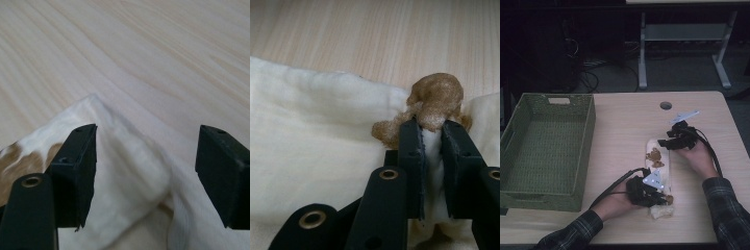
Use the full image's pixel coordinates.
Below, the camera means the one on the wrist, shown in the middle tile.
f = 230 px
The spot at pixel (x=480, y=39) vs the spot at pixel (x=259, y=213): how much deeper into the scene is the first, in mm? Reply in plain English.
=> Just about 33 millimeters.
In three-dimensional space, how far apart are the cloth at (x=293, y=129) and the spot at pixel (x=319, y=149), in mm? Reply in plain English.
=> Roughly 18 millimeters in a straight line.
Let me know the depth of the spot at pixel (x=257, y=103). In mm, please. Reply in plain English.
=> Somewhere near 132 millimeters.
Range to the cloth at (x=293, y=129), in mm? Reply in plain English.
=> Its depth is about 126 millimeters.
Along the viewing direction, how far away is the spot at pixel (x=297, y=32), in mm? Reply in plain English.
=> Maybe 156 millimeters.
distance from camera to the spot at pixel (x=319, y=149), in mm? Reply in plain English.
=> Close to 120 millimeters.
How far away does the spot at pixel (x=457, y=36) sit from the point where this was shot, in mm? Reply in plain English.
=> About 145 millimeters.
